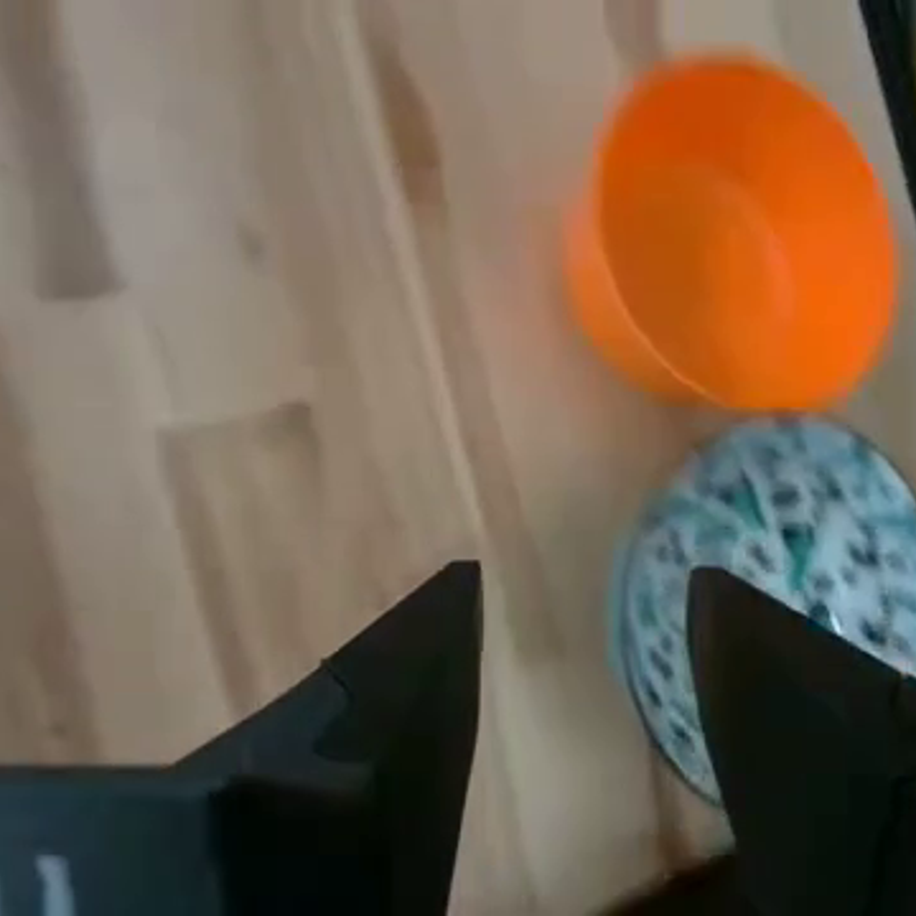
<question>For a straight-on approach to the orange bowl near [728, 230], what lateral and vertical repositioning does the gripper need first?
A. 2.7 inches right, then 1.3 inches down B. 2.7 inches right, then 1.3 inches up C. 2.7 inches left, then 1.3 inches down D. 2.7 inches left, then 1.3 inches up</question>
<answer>B</answer>
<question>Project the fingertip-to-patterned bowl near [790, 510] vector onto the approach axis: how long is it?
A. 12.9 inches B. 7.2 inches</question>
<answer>B</answer>
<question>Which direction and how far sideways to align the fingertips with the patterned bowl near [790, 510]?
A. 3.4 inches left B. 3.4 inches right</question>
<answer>B</answer>
